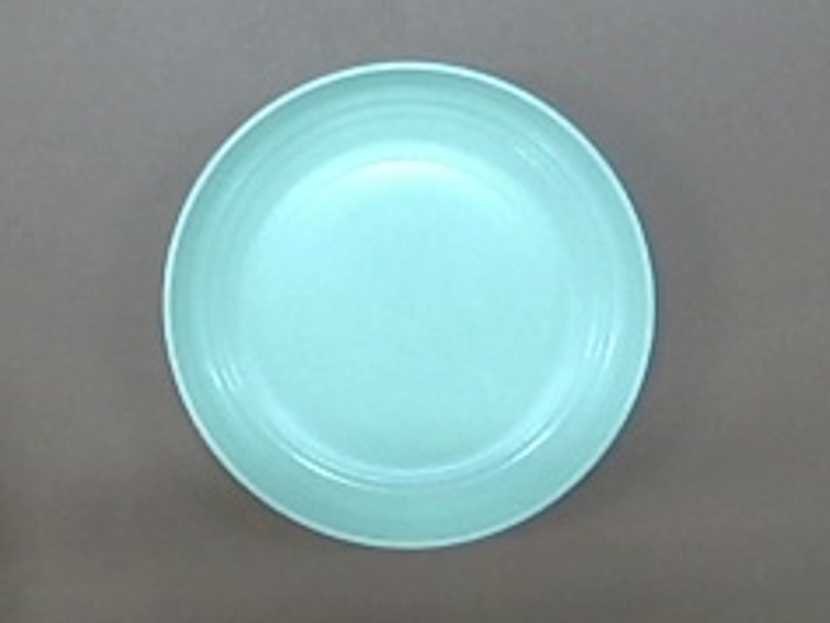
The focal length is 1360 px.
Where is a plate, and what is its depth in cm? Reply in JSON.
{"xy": [407, 274], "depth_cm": 56.7}
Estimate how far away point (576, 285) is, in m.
0.560
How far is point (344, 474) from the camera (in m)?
0.571
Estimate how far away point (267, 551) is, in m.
0.587
